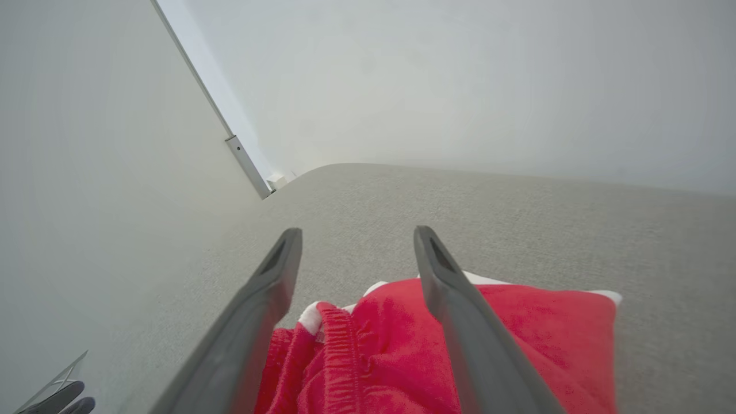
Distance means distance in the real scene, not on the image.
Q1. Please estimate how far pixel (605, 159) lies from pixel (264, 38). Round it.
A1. Roughly 29 inches in a straight line.

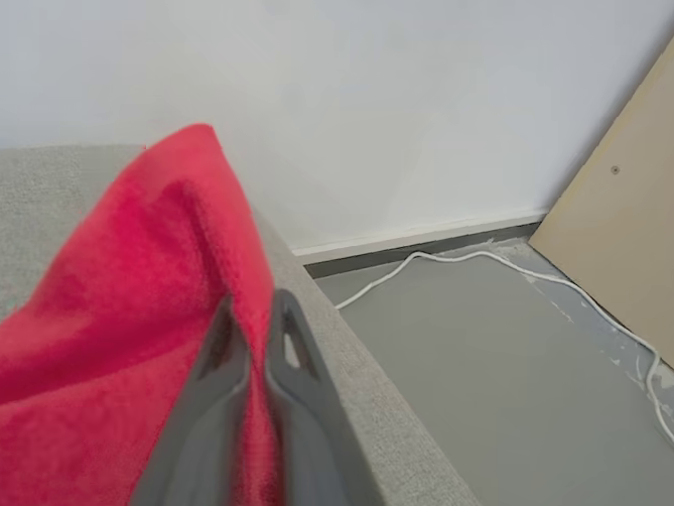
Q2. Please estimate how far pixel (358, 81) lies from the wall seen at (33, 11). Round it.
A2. Roughly 14 inches in a straight line.

